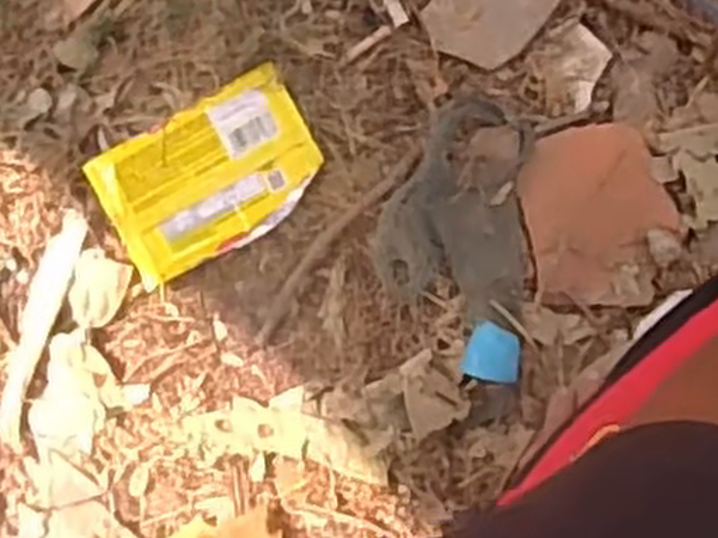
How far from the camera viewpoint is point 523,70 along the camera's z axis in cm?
68.0

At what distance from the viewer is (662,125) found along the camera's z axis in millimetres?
660

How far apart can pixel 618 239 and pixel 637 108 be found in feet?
0.276

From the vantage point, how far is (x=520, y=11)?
0.678m

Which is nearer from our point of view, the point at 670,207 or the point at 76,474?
the point at 670,207

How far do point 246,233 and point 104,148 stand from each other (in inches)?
4.51

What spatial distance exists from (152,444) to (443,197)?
25.8 centimetres

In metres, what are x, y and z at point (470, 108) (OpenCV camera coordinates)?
(0.071, -0.102, 0.685)

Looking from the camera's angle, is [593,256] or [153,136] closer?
[593,256]

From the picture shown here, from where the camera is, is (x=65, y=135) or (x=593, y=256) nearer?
(x=593, y=256)

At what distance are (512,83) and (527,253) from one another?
10.9 centimetres

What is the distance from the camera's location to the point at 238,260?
723mm

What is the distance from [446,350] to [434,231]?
77 millimetres

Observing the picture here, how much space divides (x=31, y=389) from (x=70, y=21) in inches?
9.83

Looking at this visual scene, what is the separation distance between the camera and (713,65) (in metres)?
0.653

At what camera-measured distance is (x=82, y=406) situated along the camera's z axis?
2.411 feet

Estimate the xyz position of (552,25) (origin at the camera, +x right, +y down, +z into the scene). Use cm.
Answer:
(12.2, -15.3, 67.5)

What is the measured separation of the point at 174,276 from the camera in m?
0.716

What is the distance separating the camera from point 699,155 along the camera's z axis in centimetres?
65.0

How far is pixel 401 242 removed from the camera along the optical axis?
69.6 cm

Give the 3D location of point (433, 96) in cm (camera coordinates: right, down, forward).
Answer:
(4.8, -11.0, 68.7)
